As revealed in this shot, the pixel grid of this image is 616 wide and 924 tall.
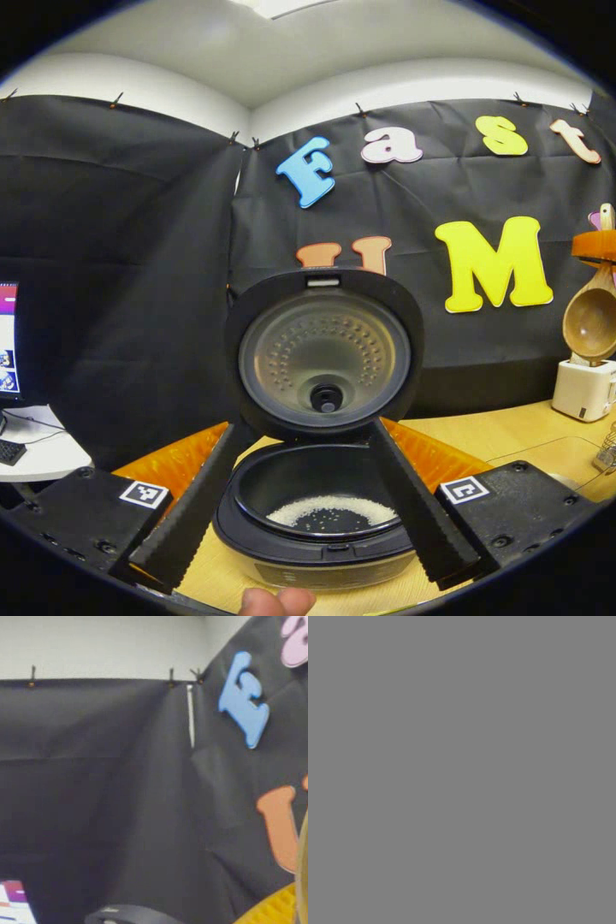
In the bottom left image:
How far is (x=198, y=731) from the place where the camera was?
1380 mm

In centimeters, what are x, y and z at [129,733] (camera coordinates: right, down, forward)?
(-11.4, -17.3, 139.6)

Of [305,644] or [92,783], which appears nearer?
[305,644]

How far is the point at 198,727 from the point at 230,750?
0.250 meters

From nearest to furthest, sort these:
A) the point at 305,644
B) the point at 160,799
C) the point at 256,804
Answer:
the point at 305,644
the point at 256,804
the point at 160,799

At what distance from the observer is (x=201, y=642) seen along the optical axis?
2130 mm

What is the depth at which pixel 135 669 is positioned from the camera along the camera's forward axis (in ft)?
6.305

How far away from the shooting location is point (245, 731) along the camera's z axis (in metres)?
1.082

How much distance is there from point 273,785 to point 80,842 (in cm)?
81.7

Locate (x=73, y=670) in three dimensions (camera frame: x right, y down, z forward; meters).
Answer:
(-0.552, -0.639, 1.850)

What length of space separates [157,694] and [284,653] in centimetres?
71.1

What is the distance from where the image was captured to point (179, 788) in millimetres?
1295

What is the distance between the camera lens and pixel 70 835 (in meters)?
1.300

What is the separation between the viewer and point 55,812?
1.360 meters

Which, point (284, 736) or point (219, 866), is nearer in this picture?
point (284, 736)

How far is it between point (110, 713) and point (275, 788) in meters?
0.853

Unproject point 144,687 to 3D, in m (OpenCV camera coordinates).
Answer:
(-0.067, -0.436, 1.509)

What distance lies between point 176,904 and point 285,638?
111.2cm

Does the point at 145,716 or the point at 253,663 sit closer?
the point at 253,663

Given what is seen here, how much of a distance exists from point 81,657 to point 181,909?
1.673m

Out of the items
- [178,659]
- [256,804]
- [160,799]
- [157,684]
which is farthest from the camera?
[178,659]

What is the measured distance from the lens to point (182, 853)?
3.853ft

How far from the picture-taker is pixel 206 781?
1.276m
